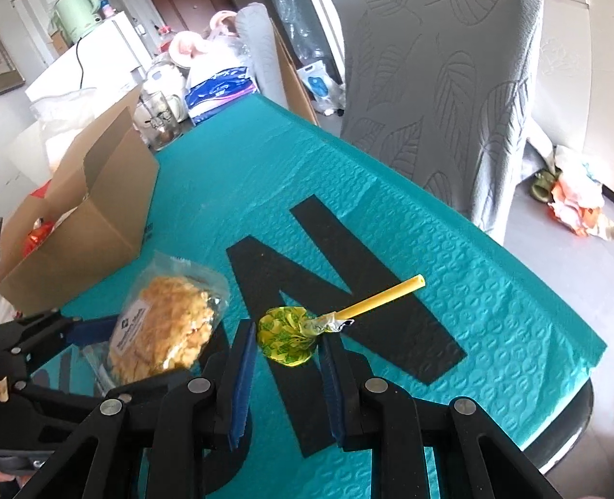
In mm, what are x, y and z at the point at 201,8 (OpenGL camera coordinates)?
(-1275, 3063, -2646)

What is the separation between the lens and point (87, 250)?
247mm

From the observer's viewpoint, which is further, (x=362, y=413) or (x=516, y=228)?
(x=516, y=228)

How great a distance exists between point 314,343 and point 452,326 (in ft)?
0.223

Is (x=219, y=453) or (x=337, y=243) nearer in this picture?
(x=219, y=453)

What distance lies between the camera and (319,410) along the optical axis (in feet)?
0.411

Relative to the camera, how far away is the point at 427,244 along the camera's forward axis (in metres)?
0.162

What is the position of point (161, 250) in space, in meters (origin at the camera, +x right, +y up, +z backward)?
(-0.144, -0.001, -0.269)

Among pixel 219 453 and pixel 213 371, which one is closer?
pixel 213 371

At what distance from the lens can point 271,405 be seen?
137 mm

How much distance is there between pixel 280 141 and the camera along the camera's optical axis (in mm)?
326

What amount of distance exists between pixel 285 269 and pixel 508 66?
1.014ft

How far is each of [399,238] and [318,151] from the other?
0.479 ft

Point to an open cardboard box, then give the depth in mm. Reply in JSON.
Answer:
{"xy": [101, 210], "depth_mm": 237}

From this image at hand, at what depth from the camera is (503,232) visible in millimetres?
355

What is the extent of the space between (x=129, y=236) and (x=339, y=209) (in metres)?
0.218

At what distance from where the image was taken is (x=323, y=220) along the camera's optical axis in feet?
0.708

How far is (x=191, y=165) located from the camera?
1.253 feet

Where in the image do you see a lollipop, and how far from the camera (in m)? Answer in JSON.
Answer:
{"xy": [287, 335], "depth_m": 0.108}
